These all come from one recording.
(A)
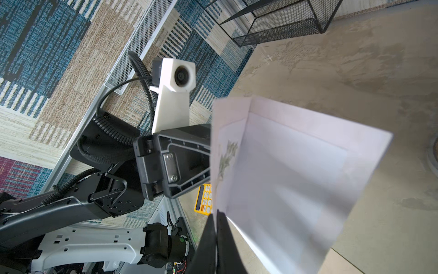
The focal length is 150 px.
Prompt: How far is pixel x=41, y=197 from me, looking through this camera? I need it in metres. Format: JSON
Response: {"answer_m": 0.253}

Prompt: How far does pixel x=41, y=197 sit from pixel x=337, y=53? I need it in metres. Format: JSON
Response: {"answer_m": 0.666}

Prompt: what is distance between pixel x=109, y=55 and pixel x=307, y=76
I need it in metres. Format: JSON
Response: {"answer_m": 0.619}

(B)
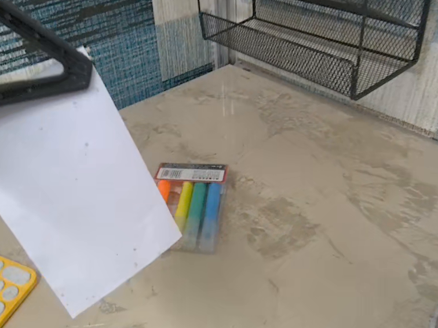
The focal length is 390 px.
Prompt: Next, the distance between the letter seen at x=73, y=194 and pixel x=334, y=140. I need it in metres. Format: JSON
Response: {"answer_m": 0.444}

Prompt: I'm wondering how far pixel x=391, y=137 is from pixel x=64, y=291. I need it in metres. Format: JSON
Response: {"answer_m": 0.497}

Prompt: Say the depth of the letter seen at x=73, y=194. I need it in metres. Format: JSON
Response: {"answer_m": 0.210}

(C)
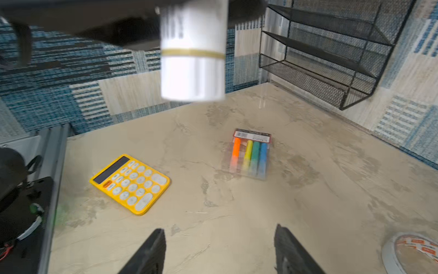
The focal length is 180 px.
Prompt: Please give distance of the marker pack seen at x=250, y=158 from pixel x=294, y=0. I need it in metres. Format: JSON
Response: {"answer_m": 0.532}

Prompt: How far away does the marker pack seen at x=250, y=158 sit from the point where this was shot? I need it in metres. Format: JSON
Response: {"answer_m": 0.411}

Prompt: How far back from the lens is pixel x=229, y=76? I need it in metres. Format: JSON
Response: {"answer_m": 0.739}

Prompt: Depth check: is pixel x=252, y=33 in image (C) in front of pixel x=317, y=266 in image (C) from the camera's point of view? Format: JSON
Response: {"answer": false}

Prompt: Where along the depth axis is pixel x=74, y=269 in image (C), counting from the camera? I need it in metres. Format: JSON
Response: {"answer_m": 0.266}

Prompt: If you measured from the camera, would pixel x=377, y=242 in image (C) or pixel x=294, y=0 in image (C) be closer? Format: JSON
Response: {"answer": "pixel x=377, y=242 in image (C)"}

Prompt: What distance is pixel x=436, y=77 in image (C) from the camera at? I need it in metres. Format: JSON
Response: {"answer_m": 0.387}

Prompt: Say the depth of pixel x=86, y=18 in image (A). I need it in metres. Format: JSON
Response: {"answer_m": 0.461}

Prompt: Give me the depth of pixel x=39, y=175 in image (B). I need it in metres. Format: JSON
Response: {"answer_m": 0.201}

